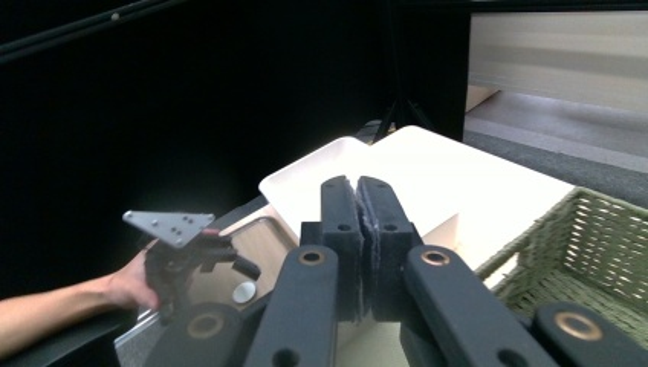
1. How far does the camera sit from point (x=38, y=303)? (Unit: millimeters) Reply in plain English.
Looking through the camera, point (x=38, y=303) is about 434 mm away.
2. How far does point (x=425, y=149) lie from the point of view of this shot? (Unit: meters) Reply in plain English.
From the viewpoint of this photo, point (x=425, y=149) is 0.669 m away.
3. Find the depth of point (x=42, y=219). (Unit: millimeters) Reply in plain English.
The distance from the camera to point (x=42, y=219) is 1090 mm.
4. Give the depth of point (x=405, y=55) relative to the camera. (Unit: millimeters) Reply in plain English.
Measured from the camera, point (x=405, y=55) is 1506 mm away.
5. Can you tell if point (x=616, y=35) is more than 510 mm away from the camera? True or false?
True
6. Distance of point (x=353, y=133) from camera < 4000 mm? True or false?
True
